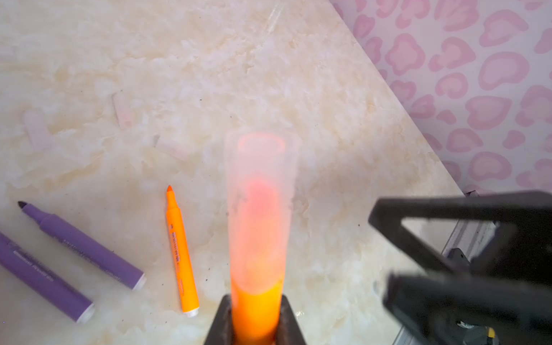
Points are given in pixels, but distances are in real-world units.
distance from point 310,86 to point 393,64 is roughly 32.5 cm
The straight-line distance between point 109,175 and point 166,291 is 12.5 cm.
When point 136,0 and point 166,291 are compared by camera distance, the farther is point 136,0.
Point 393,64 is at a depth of 65.7 cm.
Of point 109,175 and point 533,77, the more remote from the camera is point 533,77.
